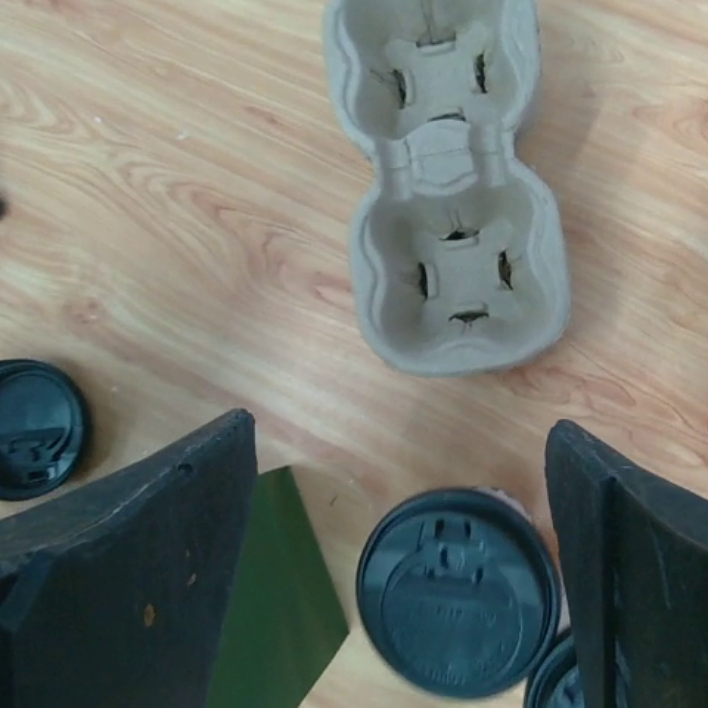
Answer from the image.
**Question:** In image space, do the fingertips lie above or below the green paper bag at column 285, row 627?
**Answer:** above

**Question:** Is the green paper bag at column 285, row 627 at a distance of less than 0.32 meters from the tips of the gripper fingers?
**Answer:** yes

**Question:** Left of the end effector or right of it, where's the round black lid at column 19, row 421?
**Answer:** left

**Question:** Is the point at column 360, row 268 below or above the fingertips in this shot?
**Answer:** above

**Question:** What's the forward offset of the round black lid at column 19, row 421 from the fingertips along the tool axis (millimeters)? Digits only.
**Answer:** 148

